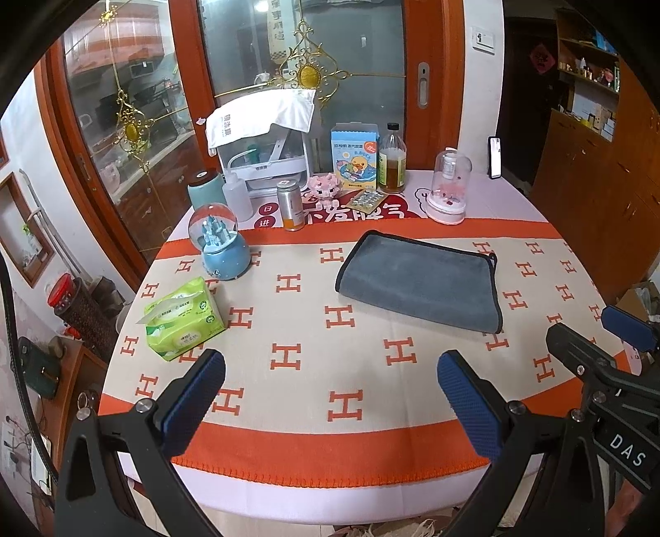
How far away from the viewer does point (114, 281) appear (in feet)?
3.770

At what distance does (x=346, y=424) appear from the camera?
0.302 m

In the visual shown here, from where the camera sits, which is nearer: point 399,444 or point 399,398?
point 399,444

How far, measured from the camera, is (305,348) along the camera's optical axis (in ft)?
1.268

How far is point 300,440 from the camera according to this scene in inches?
11.43

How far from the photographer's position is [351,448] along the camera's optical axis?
27.9cm

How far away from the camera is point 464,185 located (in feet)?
1.691

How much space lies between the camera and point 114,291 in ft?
3.957

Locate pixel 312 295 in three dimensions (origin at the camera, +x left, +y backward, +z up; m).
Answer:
(0.028, -0.457, -0.029)

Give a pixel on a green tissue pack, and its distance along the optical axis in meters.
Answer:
(182,318), 0.364 meters

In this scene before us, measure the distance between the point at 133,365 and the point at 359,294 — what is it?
46.1cm

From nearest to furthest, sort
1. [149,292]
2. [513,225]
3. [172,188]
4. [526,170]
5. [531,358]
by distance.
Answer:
1. [531,358]
2. [149,292]
3. [513,225]
4. [172,188]
5. [526,170]

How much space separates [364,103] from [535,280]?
2.301ft

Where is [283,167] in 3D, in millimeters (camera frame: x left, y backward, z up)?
(122, -637, 304)

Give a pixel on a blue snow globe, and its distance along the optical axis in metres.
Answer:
(223,244), 0.458 metres

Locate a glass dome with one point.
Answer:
(450,186)

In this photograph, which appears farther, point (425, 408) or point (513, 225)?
point (513, 225)

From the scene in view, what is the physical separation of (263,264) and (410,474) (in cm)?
46.2

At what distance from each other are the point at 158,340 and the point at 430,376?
0.431 meters

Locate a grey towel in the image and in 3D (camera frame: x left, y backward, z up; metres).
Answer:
(421,281), at (-0.170, -0.443, -0.003)

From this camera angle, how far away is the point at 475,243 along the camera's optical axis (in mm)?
518
